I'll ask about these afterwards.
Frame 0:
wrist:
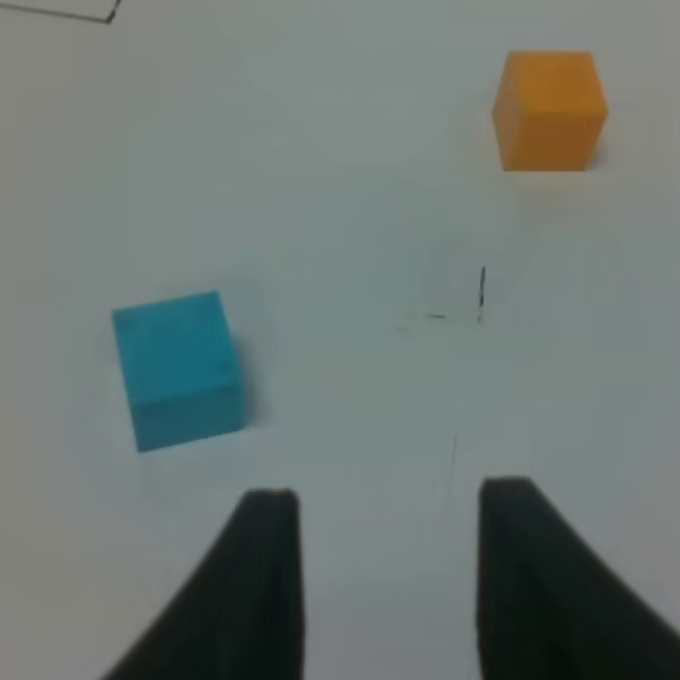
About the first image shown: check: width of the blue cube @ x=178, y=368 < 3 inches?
yes
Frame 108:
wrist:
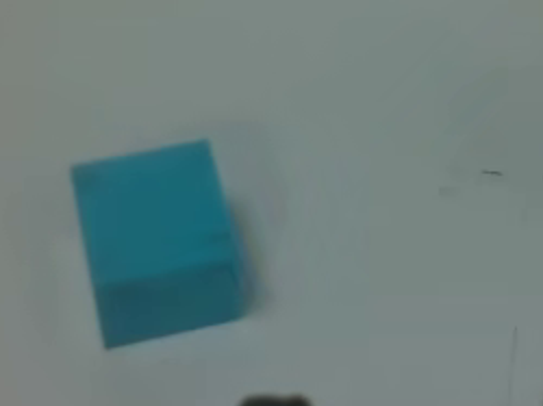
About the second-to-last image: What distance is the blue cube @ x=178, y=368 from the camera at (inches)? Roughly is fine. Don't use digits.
fourteen inches
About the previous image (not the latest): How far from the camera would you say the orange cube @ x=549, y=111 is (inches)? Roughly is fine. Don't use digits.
eighteen inches
